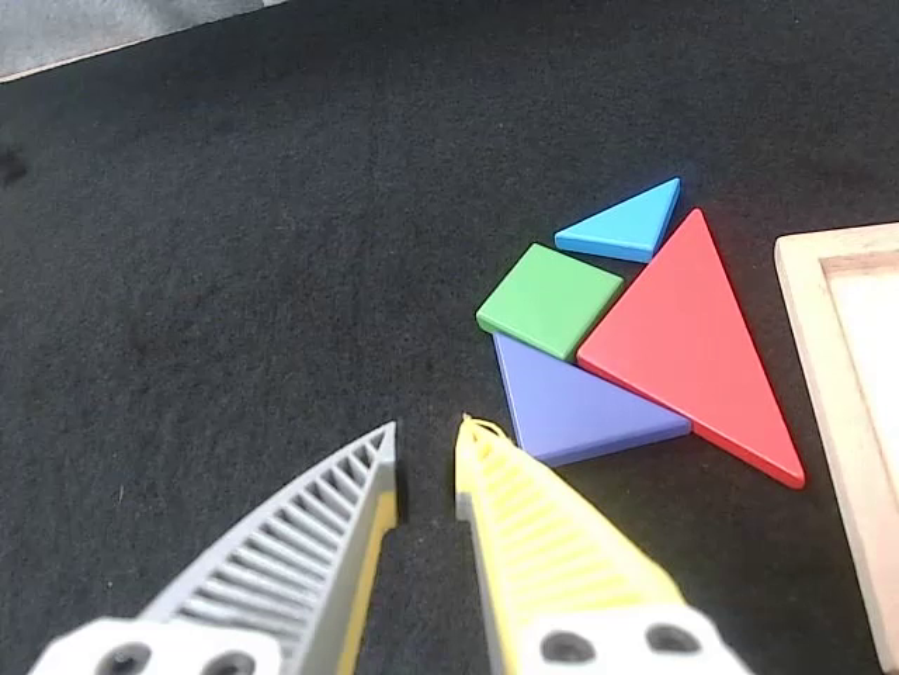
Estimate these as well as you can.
For the green square, the width is 3.4 cm.
The distance from the green square located at (554, 296) to the blue triangle located at (625, 231) is 3.6 cm.
